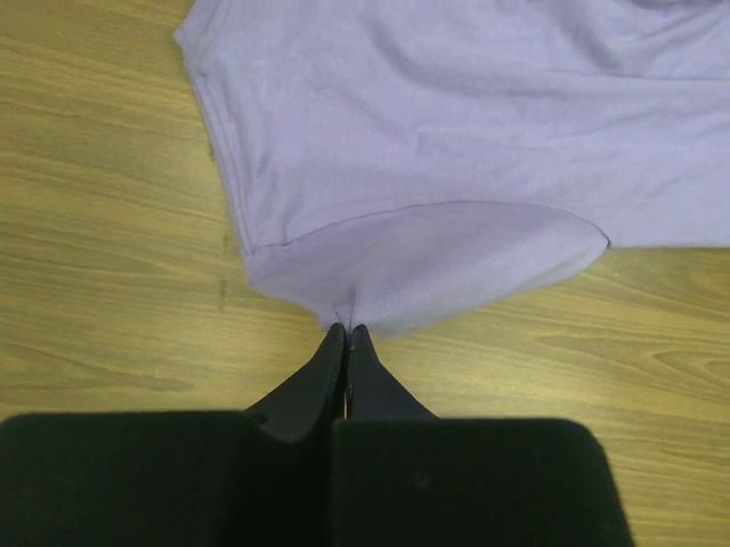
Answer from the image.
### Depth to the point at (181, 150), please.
28.8 cm

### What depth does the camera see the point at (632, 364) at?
34.2 cm

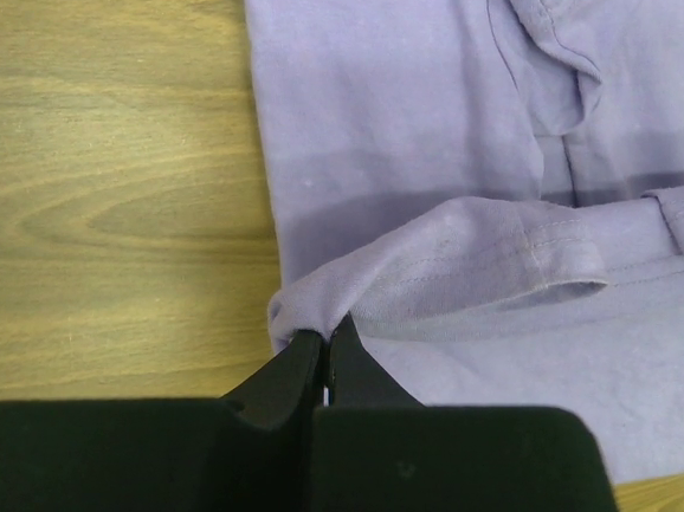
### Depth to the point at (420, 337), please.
18.9 cm

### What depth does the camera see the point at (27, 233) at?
17.3 cm

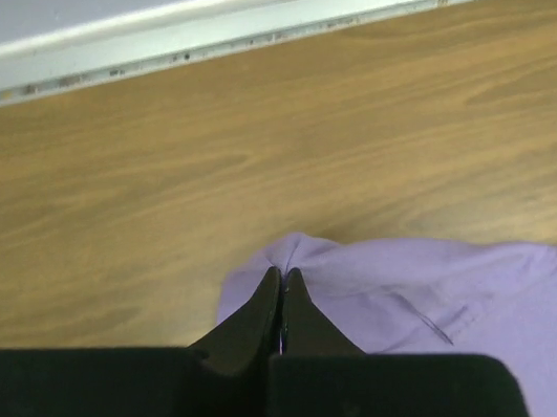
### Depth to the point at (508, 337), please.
23.3 cm

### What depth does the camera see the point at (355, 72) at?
27.4 cm

